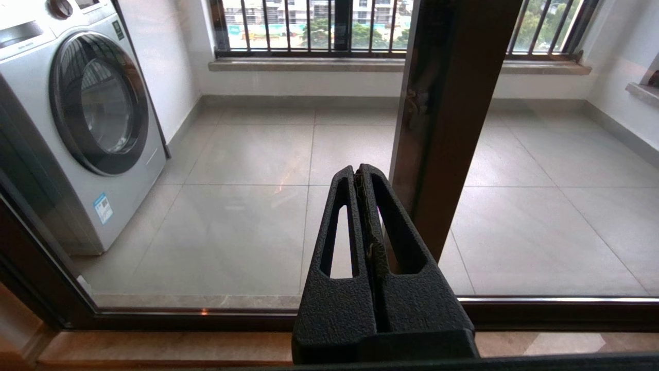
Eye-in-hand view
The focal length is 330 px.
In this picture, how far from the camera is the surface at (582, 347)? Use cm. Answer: Looks like 88.2 centimetres.
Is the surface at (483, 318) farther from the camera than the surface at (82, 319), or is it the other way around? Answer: The surface at (82, 319) is the more distant one.
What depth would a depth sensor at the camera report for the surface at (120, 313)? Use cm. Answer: About 102.8 centimetres.
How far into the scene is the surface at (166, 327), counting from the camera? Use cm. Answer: 102.4 centimetres, roughly.
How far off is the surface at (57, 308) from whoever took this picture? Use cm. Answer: That's 98.5 centimetres.
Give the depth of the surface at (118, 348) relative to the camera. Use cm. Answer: 98.9 centimetres, roughly.
